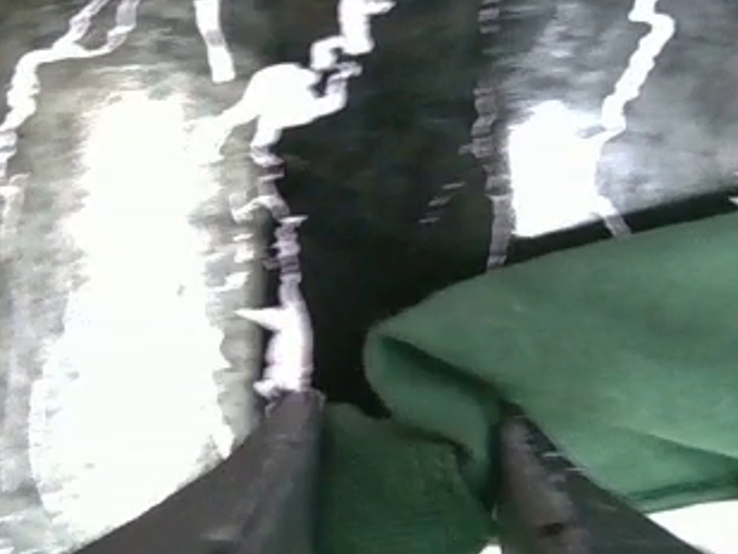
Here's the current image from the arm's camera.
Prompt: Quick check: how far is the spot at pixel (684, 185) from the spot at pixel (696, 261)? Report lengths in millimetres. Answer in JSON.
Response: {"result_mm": 13}

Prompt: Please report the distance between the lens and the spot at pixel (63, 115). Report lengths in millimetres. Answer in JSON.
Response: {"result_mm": 136}

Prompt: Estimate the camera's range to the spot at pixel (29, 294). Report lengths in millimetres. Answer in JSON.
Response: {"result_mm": 146}

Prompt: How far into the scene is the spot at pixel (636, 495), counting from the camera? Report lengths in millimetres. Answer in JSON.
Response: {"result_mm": 146}

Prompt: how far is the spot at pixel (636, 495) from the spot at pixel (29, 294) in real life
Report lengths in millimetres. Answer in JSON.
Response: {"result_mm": 100}

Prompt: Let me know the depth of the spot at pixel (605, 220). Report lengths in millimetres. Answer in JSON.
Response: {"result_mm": 142}

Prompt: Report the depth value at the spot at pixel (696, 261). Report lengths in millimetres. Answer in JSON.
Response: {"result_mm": 134}

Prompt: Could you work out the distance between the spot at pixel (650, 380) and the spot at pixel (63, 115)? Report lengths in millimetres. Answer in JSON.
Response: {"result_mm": 93}

